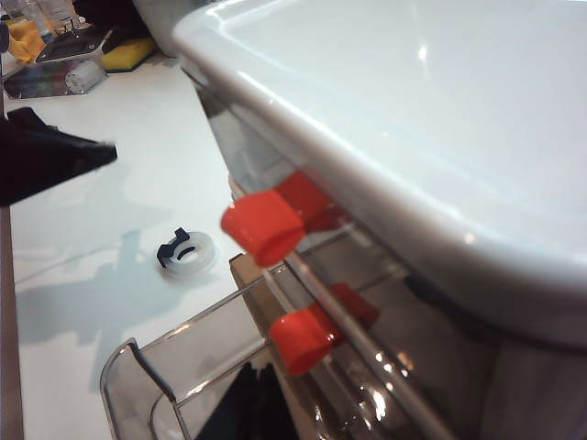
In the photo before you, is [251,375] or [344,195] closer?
[344,195]

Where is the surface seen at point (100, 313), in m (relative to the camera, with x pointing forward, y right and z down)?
(0.376, -0.178, 0.085)

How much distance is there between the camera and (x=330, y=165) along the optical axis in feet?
0.20

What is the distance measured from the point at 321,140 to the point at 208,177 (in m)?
0.45

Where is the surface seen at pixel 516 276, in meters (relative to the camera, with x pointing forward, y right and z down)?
(0.041, 0.022, 0.006)

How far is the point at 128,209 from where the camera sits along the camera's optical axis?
0.49 meters

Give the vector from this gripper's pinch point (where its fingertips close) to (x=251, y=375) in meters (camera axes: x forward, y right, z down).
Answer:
(-0.003, -0.002, -0.002)

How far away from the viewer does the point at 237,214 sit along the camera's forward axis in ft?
0.30

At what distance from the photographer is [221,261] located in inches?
15.49

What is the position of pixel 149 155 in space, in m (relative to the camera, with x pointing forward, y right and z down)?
(0.570, -0.203, -0.086)

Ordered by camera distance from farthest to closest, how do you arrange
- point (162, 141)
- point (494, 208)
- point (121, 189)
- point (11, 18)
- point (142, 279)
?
point (11, 18) → point (162, 141) → point (121, 189) → point (142, 279) → point (494, 208)

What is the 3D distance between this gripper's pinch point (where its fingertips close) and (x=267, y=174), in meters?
0.05

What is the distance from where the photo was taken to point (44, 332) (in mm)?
373

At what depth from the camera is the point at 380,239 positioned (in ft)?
0.20

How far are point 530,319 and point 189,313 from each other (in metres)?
0.34

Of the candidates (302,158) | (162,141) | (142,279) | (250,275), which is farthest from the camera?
(162,141)

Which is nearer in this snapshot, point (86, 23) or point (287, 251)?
point (287, 251)

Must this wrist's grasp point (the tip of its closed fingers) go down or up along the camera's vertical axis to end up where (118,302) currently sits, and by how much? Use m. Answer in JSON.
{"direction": "down", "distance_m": 0.039}

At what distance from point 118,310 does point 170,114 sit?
37.5 cm

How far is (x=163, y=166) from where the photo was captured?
1.780ft

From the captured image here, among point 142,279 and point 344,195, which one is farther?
point 142,279

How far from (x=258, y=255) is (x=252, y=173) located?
35 millimetres

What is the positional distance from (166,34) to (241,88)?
2.726 feet

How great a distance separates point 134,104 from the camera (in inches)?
27.85

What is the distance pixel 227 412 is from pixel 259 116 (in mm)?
58

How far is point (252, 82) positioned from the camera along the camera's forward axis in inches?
3.21

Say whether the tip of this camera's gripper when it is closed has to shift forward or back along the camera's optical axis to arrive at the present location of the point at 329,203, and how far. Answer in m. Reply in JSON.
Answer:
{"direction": "back", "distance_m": 0.024}
